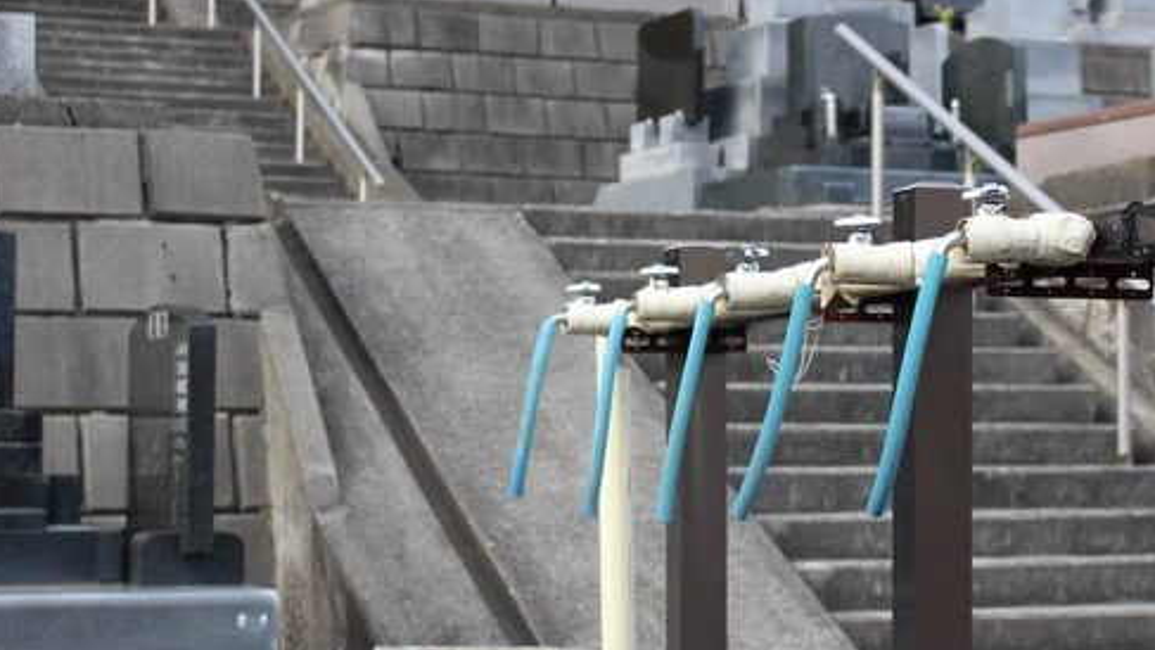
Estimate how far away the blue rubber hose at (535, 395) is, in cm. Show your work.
Opposite edges: (551, 315), (511, 496)
Physical size ≈ 39.2 cm
Size in the image = sqrt((551 - 511)^2 + (496 - 315)^2) = 185 px
Focal length ≈ 2720 px
Distance from the camera = focal length * physical size / size in the image = 2720 * 39.2 / 185 = 576.3 cm
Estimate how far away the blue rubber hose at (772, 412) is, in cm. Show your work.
Opposite edges: (814, 270), (741, 520)
Physical size ≈ 42.0 cm
Size in the image = sqrt((814 - 741)^2 + (520 - 270)^2) = 260 px
Distance from the camera = focal length * physical size / size in the image = 2720 * 42.0 / 260 = 439.4 cm
